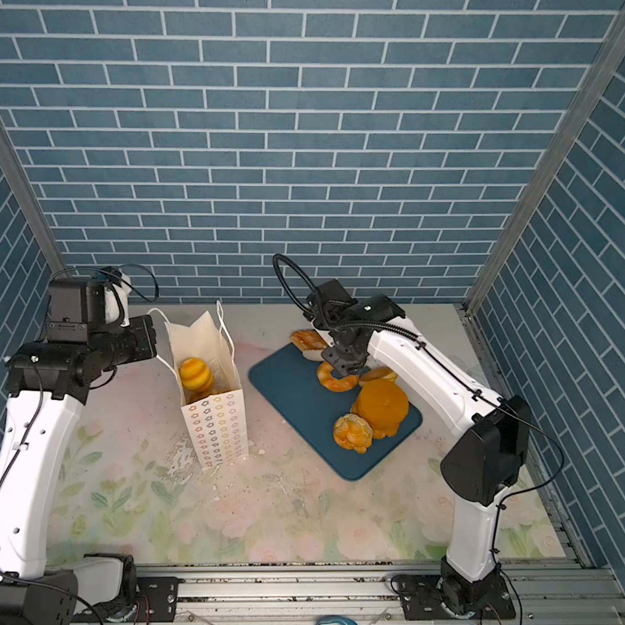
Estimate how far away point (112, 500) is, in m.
0.88
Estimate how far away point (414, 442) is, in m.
0.96
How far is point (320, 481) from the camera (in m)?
0.90
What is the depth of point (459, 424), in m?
0.52
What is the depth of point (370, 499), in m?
0.88
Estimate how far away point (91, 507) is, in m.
0.87
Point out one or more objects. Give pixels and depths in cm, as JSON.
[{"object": "white paper bag", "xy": [212, 397], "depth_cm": 72.6}, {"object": "long oval yellow bread", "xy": [197, 379], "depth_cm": 89.9}, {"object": "knotted yellow bread roll", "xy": [352, 431], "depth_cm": 89.3}, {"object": "large round orange cake", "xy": [384, 403], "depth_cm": 92.3}]
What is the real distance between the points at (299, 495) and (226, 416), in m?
0.26
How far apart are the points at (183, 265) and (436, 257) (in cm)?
71.5
